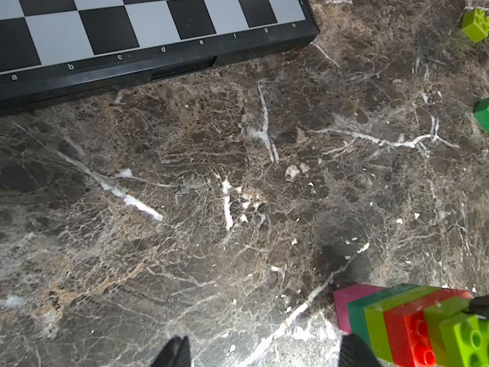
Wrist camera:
left/right shift for the lime green block seen at (x=374, y=309) (cm; positive means left) ... -8.2
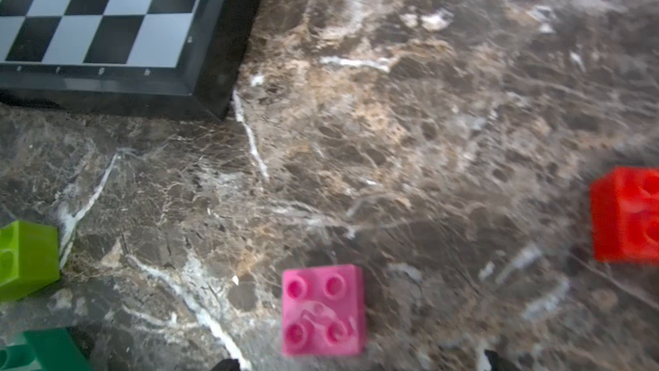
left/right shift for the small lime brick seen at (x=18, y=263) (cm; positive means left) ... 18.1
